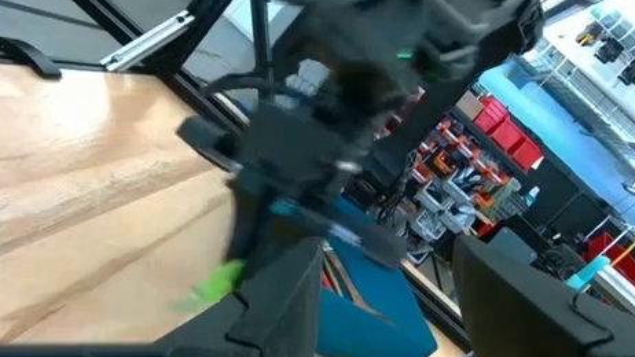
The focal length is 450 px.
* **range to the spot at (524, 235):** 215.0 cm
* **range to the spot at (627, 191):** 373.7 cm
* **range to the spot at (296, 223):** 27.7 cm
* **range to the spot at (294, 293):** 7.5 cm
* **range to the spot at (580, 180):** 383.0 cm
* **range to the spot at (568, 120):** 384.5 cm
